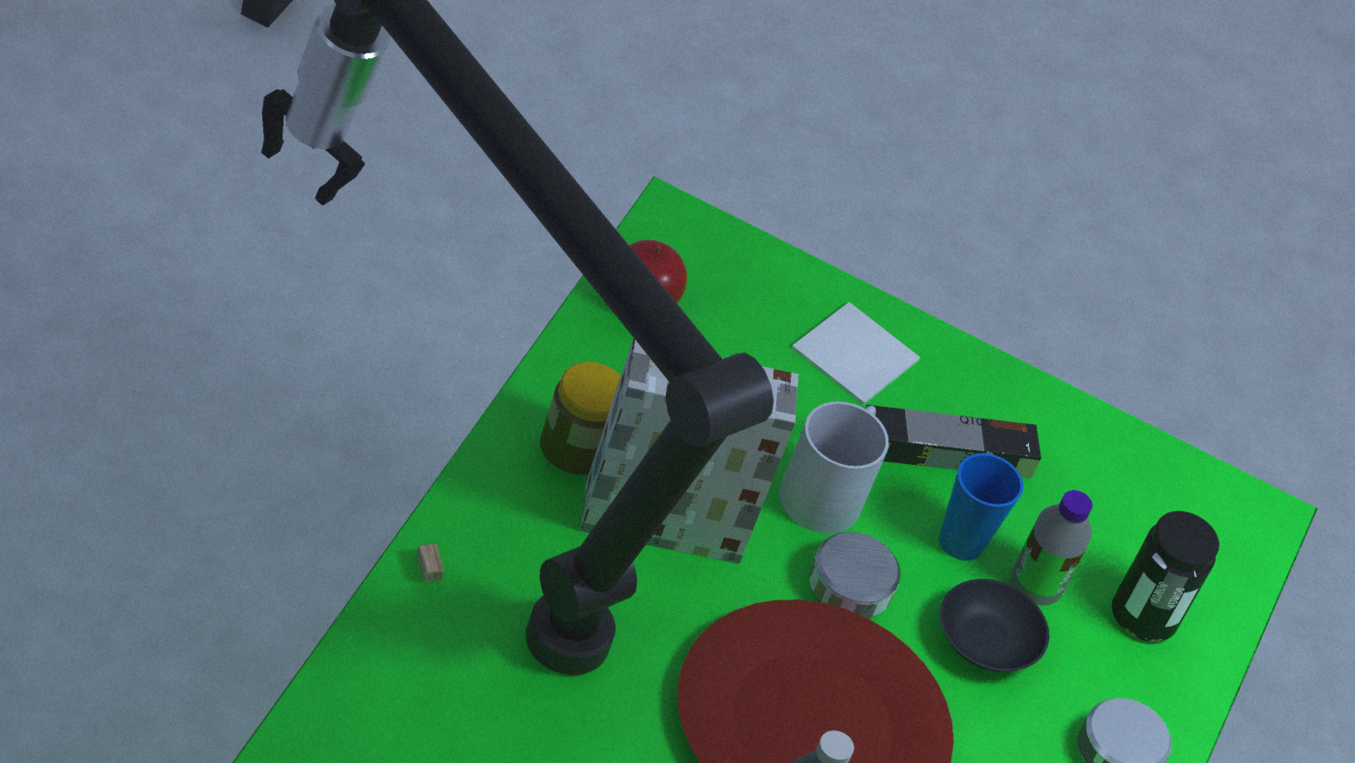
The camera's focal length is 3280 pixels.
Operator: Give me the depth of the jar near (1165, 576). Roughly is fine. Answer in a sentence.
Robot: The jar near (1165, 576) has a depth from the camera of 315 cm.
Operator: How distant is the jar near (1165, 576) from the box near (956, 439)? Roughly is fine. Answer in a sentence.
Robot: The vector from the box near (956, 439) to the jar near (1165, 576) has a length of 27 cm.
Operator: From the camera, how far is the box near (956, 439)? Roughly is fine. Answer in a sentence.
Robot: The photo places the box near (956, 439) at a depth of 330 cm.
